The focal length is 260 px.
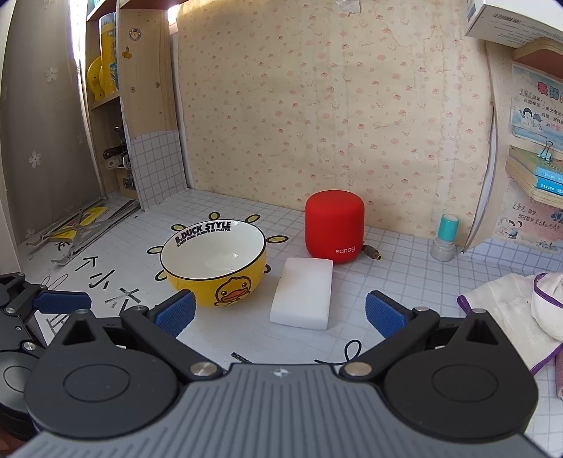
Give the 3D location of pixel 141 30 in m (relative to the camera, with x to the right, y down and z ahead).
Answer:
(-0.290, -0.410, 0.363)

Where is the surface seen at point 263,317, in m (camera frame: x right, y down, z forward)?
(-0.020, 0.092, 0.267)

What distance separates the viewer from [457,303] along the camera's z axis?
0.254 m

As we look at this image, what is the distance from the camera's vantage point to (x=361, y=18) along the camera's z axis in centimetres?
26.7

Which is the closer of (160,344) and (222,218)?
(160,344)

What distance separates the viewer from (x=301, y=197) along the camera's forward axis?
47.3cm

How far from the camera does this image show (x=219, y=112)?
0.465 meters

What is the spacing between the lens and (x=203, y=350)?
229mm

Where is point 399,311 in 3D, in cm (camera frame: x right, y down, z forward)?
(4.7, 3.3, 9.5)

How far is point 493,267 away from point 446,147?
0.631 feet

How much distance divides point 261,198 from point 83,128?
0.507 m

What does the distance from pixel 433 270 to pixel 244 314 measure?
0.252m

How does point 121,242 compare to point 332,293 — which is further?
point 121,242

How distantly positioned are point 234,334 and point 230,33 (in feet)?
1.575

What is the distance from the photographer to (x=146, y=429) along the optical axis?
0.034m

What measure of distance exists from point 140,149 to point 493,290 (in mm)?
644

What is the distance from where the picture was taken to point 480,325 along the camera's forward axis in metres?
0.068

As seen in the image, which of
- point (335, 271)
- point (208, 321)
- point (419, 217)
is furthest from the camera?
point (419, 217)

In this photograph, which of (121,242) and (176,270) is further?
(121,242)

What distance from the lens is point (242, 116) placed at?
1.458ft

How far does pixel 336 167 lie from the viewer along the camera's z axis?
407 millimetres

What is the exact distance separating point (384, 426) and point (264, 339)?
219mm

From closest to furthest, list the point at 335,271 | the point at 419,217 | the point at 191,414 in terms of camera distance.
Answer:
the point at 191,414 → the point at 335,271 → the point at 419,217
